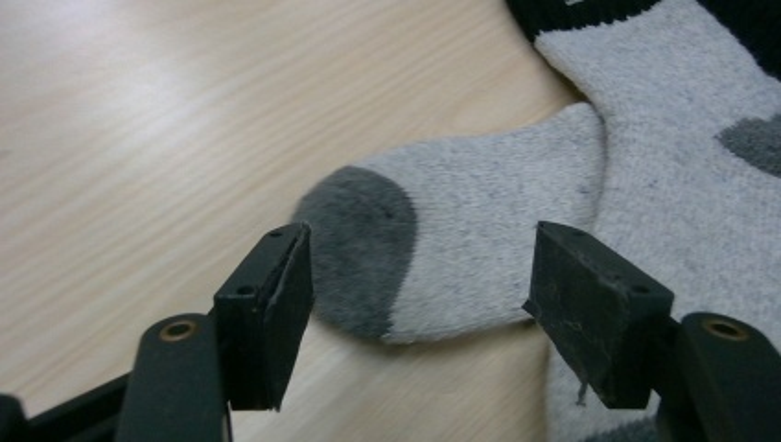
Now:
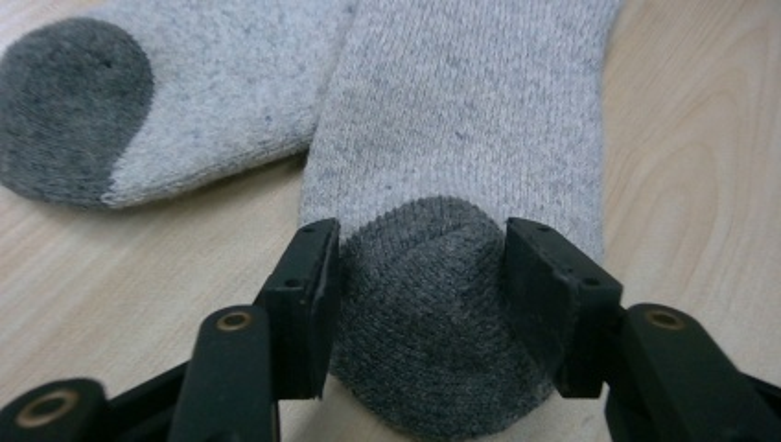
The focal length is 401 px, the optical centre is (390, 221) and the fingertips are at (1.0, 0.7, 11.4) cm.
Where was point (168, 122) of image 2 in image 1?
[429, 272]
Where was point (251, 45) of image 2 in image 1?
[495, 209]
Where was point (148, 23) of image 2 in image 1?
[414, 179]
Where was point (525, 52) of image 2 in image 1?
[759, 265]
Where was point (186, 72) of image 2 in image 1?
[442, 227]
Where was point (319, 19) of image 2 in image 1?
[555, 195]
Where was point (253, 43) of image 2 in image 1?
[497, 208]
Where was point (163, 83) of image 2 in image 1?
[422, 234]
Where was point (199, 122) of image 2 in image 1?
[457, 278]
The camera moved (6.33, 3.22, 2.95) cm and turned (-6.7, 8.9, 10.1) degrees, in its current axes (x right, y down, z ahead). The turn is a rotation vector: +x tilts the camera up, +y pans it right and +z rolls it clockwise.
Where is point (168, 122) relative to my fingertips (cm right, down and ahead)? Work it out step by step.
In image 1: (429, 272)
Lens distortion: small
Corrected for the turn = (429, 272) rotated by (6.7, -8.9, -10.1) degrees = (371, 223)
Disparity in x = 371 - 168 = 203 px
Pixels from centre = 371 - 390 = -19 px
Depth = (focal length × move right - pixels from centre × move ahead) / disparity = (401 × 6.33 - (-19) × 2.95) / 203 = (2538.33 - (-56.05)) / 203 = 2594.38 / 203 = 12.8 cm
Right of the camera = (x - centre x) × depth / focal length = (168 - 390) × 12.8 / 401 = -7.1 cm
Down from the camera = (y - centre y) × depth / focal length = (122 - 221) × 12.8 / 401 = -3.2 cm
From the fingertips = (right, down, depth) - fingertips = (-7.1, -3.2, 12.8) - (1.0, 0.7, 11.4) = (-8.1, -3.9, 1.4) cm
Between the fingers? no
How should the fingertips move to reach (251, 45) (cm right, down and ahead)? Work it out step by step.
In image 1: (495, 209)
Lens distortion: small
Corrected for the turn = (495, 209) rotated by (6.7, -8.9, -10.1) degrees = (424, 150)
Disparity in x = 424 - 251 = 173 px
Pixels from centre = 424 - 390 = 34 px
Depth = (focal length × move right - pixels from centre × move ahead) / disparity = (401 × 6.33 - 34 × 2.95) / 173 = (2538.33 - 100.3) / 173 = 2438.03 / 173 = 14.1 cm
Right of the camera = (x - centre x) × depth / focal length = (251 - 390) × 14.1 / 401 = -4.9 cm
Down from the camera = (y - centre y) × depth / focal length = (45 - 221) × 14.1 / 401 = -6.2 cm
From the fingertips = (right, down, depth) - fingertips = (-4.9, -6.2, 14.1) - (1.0, 0.7, 11.4) = (-5.9, -6.9, 2.7) cm
Between the fingers? no
